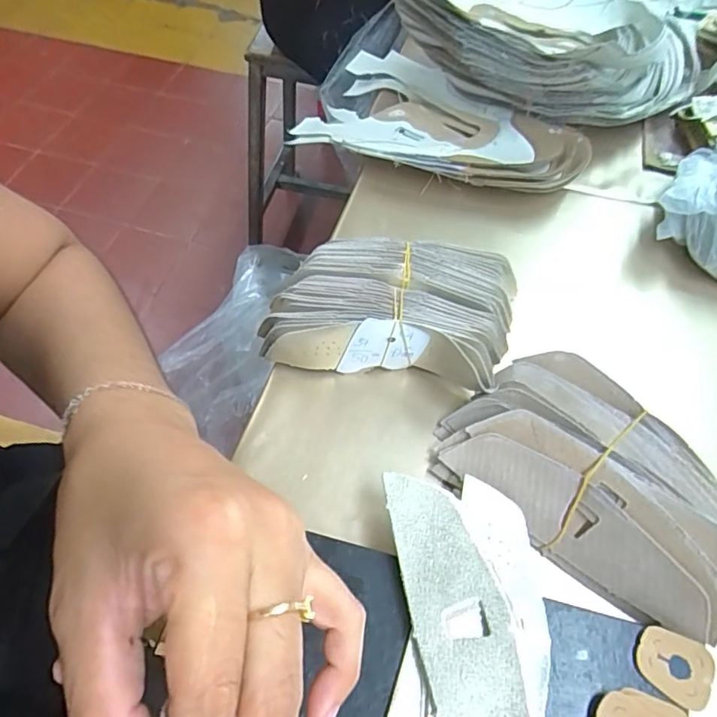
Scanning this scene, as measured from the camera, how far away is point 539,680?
273mm

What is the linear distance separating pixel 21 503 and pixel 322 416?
0.644ft

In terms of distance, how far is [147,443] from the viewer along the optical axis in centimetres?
17.9

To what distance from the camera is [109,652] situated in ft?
0.463

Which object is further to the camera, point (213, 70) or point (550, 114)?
point (213, 70)

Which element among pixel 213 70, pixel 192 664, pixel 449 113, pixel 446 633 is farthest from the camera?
pixel 213 70

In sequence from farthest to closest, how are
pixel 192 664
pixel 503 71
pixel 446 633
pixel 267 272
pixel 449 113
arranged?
pixel 267 272 > pixel 449 113 > pixel 503 71 > pixel 446 633 > pixel 192 664

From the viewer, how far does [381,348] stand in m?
0.379

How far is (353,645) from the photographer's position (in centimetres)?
17.9

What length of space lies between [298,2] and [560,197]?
2.246 ft

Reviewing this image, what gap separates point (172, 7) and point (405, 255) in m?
2.192

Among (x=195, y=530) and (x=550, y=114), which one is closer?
(x=195, y=530)

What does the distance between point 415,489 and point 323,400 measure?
0.336ft

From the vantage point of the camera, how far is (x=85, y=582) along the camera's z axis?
0.147 meters

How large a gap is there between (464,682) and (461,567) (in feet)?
0.182

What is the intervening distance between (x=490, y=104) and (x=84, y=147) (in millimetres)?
1566

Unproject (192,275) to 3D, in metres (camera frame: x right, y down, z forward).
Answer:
(-0.443, -0.221, 1.426)

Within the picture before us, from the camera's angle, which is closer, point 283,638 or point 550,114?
point 283,638

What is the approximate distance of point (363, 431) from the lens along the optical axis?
381 millimetres

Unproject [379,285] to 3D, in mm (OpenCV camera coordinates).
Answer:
(16, -53, 389)

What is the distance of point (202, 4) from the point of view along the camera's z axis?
2082 millimetres

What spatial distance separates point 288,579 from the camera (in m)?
0.152

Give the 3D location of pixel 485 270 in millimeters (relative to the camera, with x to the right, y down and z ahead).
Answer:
(96, -67, 406)
